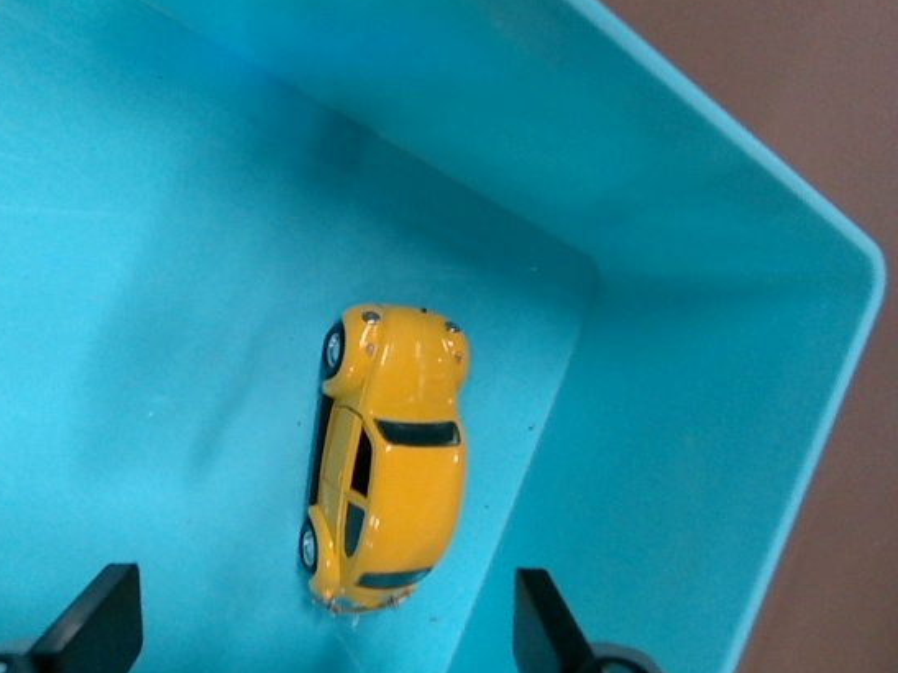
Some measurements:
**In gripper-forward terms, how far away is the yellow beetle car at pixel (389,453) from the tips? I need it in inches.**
1.4 in

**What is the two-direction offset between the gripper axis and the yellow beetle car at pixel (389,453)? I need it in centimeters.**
right 1.5 cm, up 2.4 cm

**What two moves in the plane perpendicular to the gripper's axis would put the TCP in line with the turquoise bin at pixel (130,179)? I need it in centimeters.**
left 6.1 cm, up 10.7 cm

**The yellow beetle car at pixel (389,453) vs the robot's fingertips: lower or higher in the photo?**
higher

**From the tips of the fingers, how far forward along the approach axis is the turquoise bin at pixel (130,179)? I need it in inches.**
1.4 in

